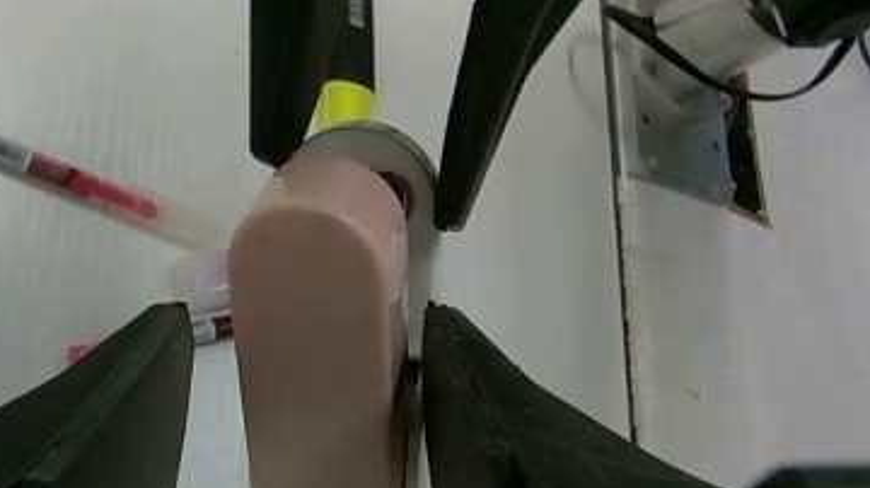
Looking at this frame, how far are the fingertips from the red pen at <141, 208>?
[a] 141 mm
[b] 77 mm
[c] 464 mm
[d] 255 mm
[d]
